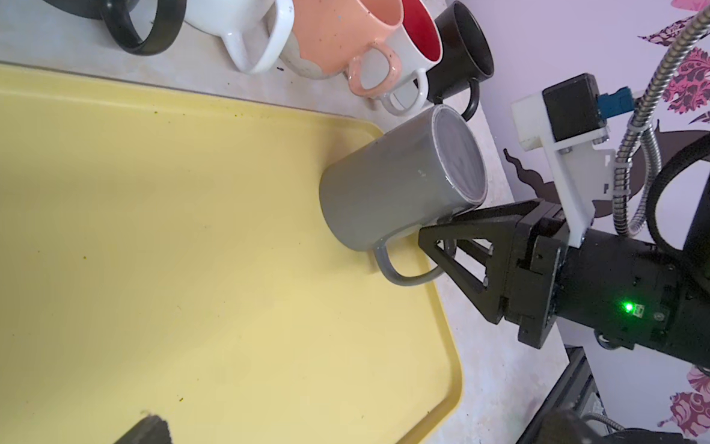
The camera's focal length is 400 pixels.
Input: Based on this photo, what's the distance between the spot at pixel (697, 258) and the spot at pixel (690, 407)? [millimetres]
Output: 610 mm
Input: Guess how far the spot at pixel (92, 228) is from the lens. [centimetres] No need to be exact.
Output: 21 cm
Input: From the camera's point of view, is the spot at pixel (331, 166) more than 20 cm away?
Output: yes
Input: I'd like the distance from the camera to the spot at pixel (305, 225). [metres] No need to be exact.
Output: 0.32 m
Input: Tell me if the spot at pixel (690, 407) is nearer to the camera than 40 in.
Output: yes
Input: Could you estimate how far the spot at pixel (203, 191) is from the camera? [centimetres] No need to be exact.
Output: 26 cm
